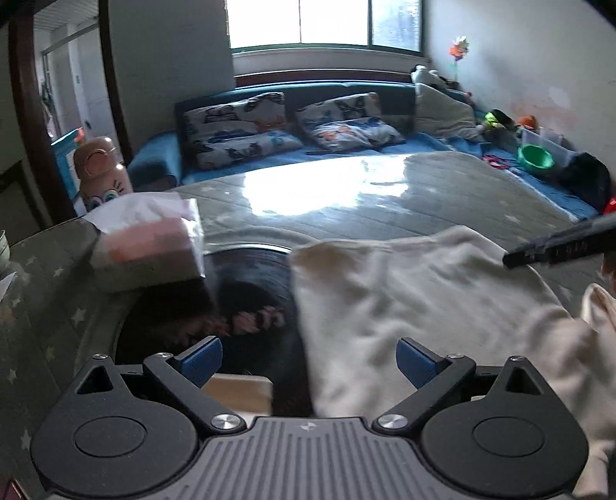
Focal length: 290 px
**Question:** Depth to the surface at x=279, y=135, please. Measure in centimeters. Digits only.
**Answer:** 152.1

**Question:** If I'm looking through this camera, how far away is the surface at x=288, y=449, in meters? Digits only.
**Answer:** 0.053

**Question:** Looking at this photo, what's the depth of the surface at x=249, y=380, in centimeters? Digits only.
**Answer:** 19.6

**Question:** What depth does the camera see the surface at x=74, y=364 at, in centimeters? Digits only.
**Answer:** 20.1

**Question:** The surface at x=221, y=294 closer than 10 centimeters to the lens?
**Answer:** No.

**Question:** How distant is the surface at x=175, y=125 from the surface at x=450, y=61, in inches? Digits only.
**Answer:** 101.4

